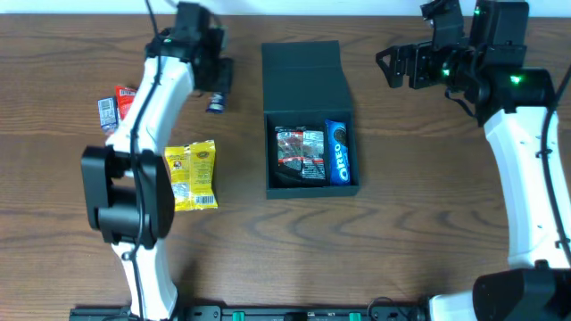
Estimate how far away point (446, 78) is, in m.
0.591
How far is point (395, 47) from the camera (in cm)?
61.3
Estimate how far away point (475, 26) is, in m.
0.528
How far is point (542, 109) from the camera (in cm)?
45.8
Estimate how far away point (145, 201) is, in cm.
49.7
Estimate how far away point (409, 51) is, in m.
0.618
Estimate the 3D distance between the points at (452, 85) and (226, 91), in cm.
41.3
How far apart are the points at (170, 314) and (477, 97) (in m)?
0.566
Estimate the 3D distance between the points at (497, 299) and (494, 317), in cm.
2.3
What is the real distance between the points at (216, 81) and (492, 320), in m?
0.600
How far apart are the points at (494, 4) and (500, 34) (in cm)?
3.9
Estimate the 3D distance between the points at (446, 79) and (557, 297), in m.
0.312
